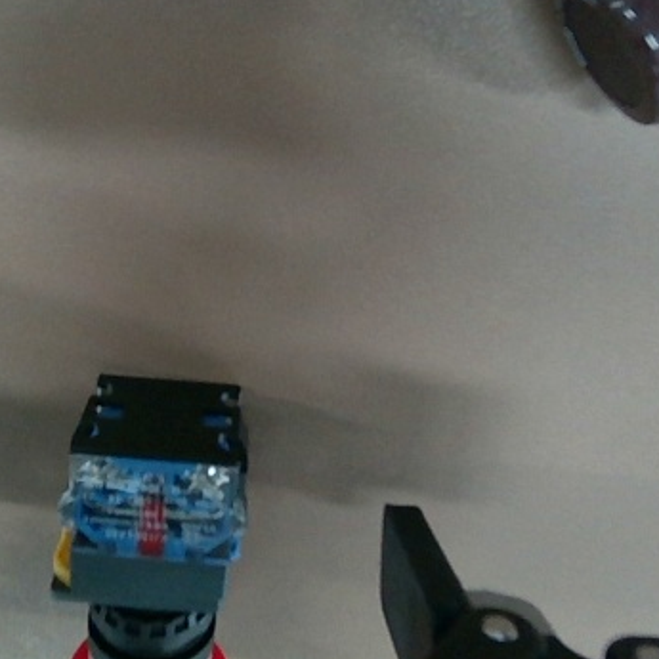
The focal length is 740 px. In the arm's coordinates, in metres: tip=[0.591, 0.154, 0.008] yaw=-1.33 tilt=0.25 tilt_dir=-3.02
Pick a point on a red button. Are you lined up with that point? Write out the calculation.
Red button: at (153, 528)
Going straight down, the gripper lands at: (181, 524)
Offset right in the picture ≈ -0.004 m
Offset up in the picture ≈ 0.012 m
Picture right, in the arm's axes = (cos(yaw), sin(yaw)) = (cos(-1.33), sin(-1.33)) = (0.238, -0.971)
Picture up, in the arm's axes = (-sin(yaw), cos(yaw)) = (0.971, 0.238)
Move = offset right · picture right + offset up · picture up = -0.004 · (0.238, -0.971) + 0.012 · (0.971, 0.238) = (0.011, 0.007) m
Target = tip + move = (0.591, 0.154) + (0.011, 0.007) = (0.602, 0.161) m
Length of the move = √(0.011² + 0.007²) = 0.013 m
Lined up (within 0.02 m)? 0.013 < 0.02, so yes
